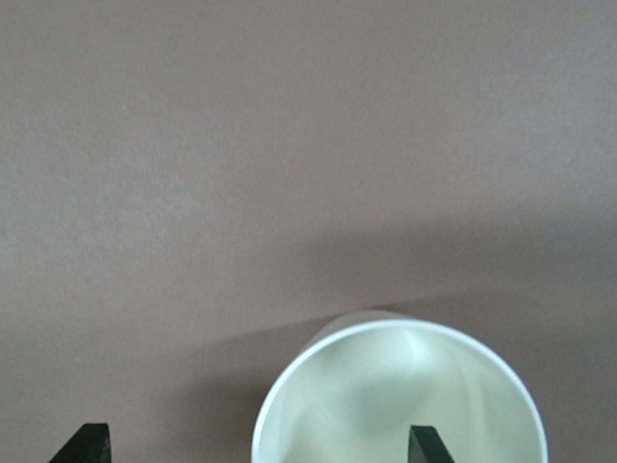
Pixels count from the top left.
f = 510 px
What depth would a depth sensor at the camera report for pixel x=304, y=227? Use a full sentence.
The distance between the lens and pixel x=304, y=227 is 8.4 inches.
Pixel x=264, y=321 — depth? Use a full sentence.
Relative to the camera, pixel x=264, y=321 sits at a depth of 8.4 inches.
What's the distance to pixel x=107, y=129 from the camera position? Use a full sentence.
Seen from the camera, pixel x=107, y=129 lies at a depth of 8.4 inches.
What depth does the camera see pixel x=178, y=363 at? Use a full sentence.
In this image, the depth of pixel x=178, y=363 is roughly 8.3 inches.
I'd like to know the distance between pixel x=107, y=129 and pixel x=178, y=363. Use a full sentence.
The direct distance between pixel x=107, y=129 and pixel x=178, y=363 works out to 4.1 inches.
What's the camera depth reading for pixel x=290, y=14? Use a full sentence.
From where the picture was taken, pixel x=290, y=14 is about 8.4 inches away.
Distance of pixel x=41, y=393 from camera < 11 inches?
Yep
Depth of pixel x=181, y=63 from the viewer? Use a full sentence.
The camera is separated from pixel x=181, y=63 by 8.4 inches.
